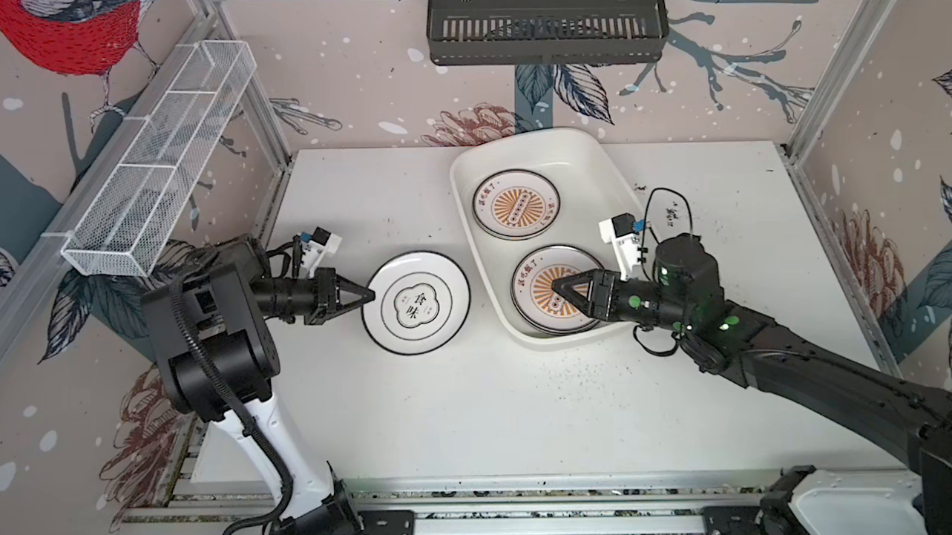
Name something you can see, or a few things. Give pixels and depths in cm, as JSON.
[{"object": "white wire mesh shelf", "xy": [120, 233], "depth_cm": 70.9}]
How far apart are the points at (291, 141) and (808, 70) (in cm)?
113.9
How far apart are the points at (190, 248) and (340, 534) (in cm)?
55.3
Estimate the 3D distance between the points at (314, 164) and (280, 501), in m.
0.781
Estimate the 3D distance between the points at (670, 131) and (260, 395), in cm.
99.9
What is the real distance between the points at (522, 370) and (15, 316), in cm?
66.4
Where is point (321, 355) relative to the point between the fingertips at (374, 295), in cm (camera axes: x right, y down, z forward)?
-8.0, 9.3, -2.0
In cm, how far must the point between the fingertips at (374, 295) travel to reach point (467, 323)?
16.6
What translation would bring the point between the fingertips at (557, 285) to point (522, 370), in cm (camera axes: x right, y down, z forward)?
-4.8, 16.4, 12.4
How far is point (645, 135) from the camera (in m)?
1.251
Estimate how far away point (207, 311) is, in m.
0.566
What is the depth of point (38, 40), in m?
0.659
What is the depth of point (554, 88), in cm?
116.7
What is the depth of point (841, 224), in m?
1.107
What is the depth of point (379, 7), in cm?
101.3
